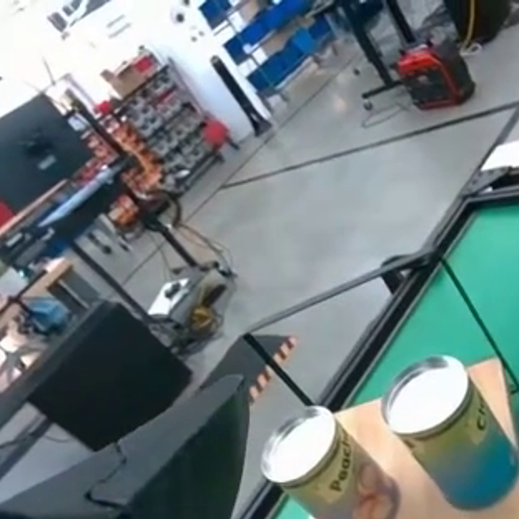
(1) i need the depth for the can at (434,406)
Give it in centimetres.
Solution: 35.9 centimetres.
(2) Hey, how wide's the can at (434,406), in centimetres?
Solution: 6.0 centimetres.
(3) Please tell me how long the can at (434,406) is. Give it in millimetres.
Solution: 113 millimetres.
